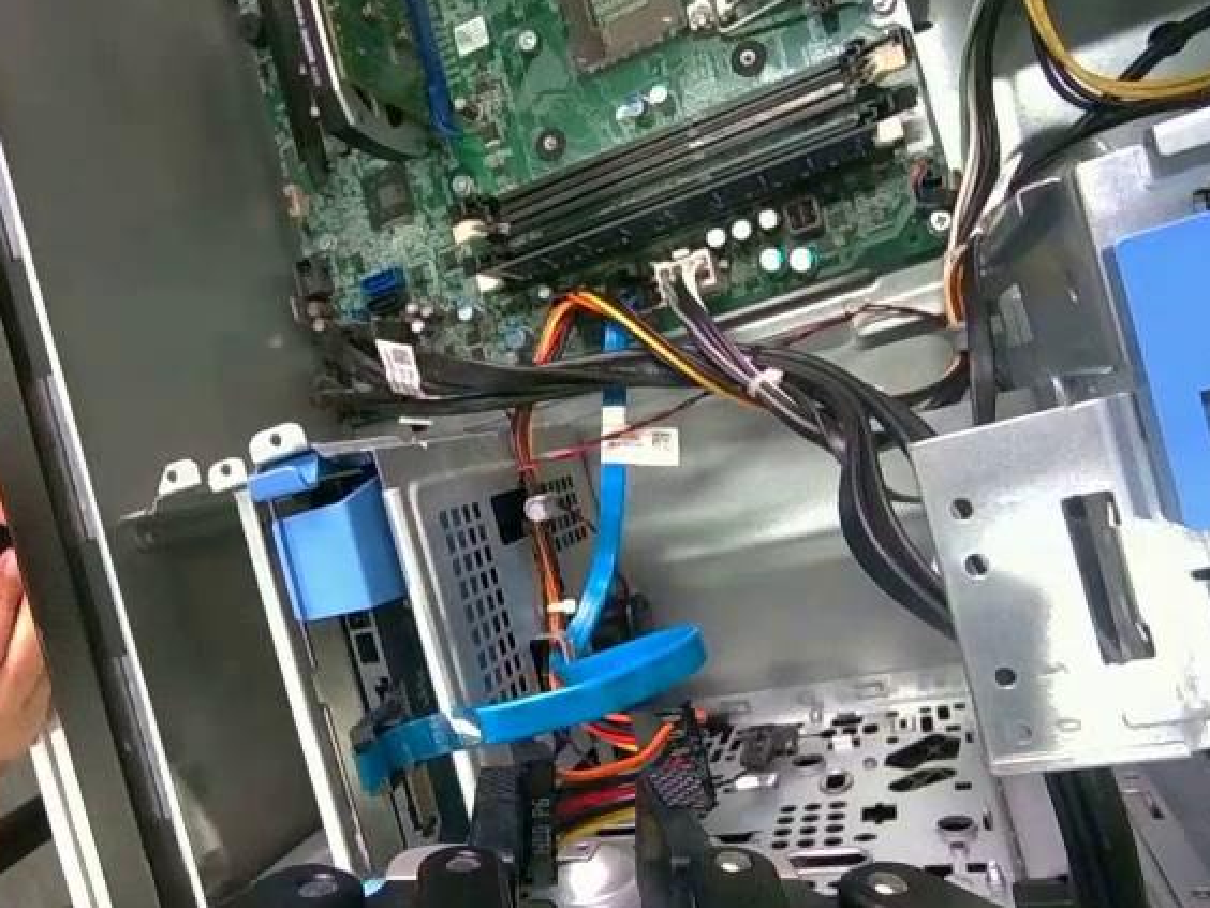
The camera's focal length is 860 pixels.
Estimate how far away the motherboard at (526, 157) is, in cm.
33.7
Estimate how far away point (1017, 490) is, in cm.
14.2
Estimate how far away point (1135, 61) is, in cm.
25.2
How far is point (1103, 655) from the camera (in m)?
0.14
